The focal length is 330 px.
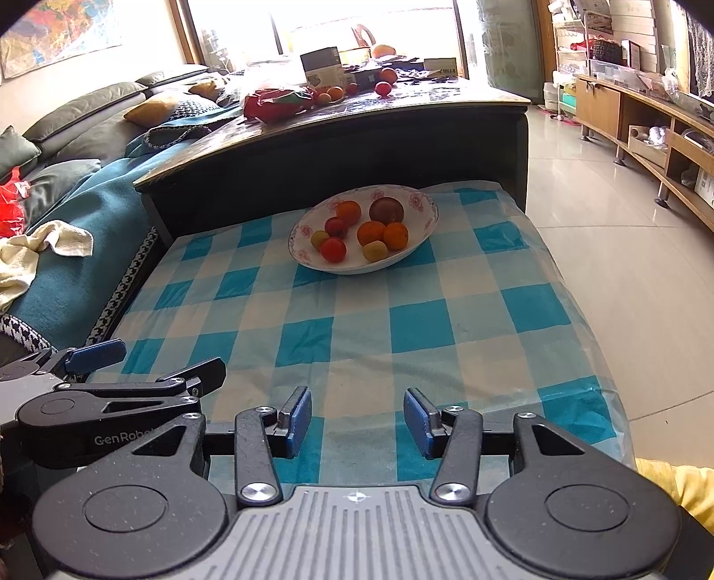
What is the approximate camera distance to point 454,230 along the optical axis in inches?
14.51

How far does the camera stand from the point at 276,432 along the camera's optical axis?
0.092 metres

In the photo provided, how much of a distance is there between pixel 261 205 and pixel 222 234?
0.080 meters

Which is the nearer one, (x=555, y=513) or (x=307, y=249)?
(x=555, y=513)

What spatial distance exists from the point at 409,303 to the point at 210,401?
0.209 m

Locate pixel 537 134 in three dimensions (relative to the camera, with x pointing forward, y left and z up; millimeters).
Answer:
(1445, -1001, 1010)

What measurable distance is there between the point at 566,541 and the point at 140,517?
73 mm

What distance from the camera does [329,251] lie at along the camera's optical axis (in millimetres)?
356

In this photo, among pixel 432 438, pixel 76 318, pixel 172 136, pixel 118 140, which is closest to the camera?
pixel 432 438

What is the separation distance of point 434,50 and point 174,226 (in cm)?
253.4

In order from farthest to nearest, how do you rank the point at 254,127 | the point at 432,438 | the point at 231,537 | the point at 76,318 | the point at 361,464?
the point at 254,127 > the point at 76,318 > the point at 361,464 > the point at 432,438 > the point at 231,537

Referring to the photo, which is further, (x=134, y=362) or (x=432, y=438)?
(x=134, y=362)

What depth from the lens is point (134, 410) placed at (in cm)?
10.6

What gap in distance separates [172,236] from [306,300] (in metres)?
0.359

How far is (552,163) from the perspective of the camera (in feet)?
3.693

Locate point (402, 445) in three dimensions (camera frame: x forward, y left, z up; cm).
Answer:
(21.5, -3.1, -9.0)

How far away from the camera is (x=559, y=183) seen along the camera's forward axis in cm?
98.3

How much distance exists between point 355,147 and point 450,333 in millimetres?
286

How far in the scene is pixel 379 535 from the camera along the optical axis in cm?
4.6

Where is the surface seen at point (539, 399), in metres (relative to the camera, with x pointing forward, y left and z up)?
(0.208, -0.132, -0.061)

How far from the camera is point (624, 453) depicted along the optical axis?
0.157 metres

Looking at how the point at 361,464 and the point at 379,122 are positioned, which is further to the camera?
the point at 379,122

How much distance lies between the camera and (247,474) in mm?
63
